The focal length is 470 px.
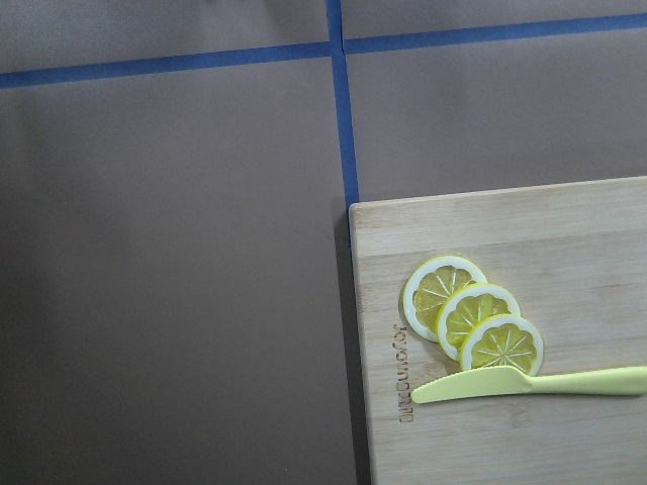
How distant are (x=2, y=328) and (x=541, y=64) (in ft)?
1.368

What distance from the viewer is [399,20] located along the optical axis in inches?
12.64

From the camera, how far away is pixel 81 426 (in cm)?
33.1

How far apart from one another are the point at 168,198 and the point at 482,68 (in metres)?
0.235

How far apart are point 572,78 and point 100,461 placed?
429 mm

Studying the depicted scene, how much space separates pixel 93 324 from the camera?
1.071 ft

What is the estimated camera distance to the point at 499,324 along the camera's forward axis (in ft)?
1.030

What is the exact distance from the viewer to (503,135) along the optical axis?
32.9cm

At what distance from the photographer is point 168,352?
0.330m

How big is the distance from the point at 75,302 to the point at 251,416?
146mm

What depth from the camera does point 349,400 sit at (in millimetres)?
337

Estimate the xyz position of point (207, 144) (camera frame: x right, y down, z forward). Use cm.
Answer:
(-7.9, -6.9, 32.2)

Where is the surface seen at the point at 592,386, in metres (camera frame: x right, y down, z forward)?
(0.186, 0.098, 0.325)

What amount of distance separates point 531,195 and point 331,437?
0.721ft

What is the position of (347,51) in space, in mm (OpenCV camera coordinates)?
(16, -133, 321)

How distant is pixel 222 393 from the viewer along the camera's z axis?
33.3 cm

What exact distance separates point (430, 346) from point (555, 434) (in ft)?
0.371

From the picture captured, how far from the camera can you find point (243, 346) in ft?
1.089
